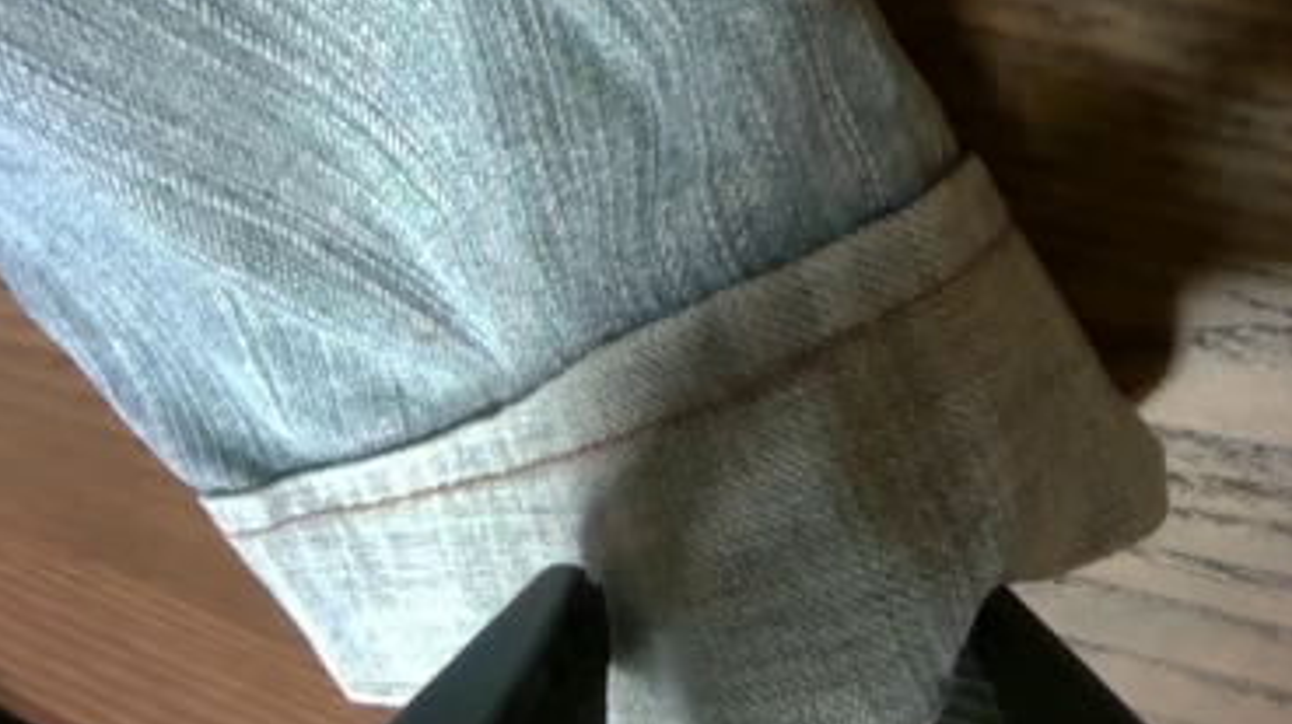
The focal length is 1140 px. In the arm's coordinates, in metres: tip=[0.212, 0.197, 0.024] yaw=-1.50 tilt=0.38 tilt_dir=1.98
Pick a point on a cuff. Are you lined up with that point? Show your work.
Cuff: at (849, 449)
Going straight down, the gripper lands at: (768, 616)
Offset right in the image: about 0.004 m
Offset up in the image: about 0.012 m
Image right, in the arm's axes = (cos(yaw), sin(yaw)) = (cos(-1.50), sin(-1.50)) = (0.071, -0.997)
Image up, in the arm's axes = (-sin(yaw), cos(yaw)) = (0.997, 0.071)
Move = offset right * image right + offset up * image up = 0.004 * (0.071, -0.997) + 0.012 * (0.997, 0.071) = (0.012, -0.003) m
Goal = tip + move = (0.212, 0.197) + (0.012, -0.003) = (0.224, 0.194) m
Length of the move = sqrt(0.012^2 + (-0.003)^2) = 0.012 m
Lined up (within 0.02 m)? 0.012 < 0.02, so yes
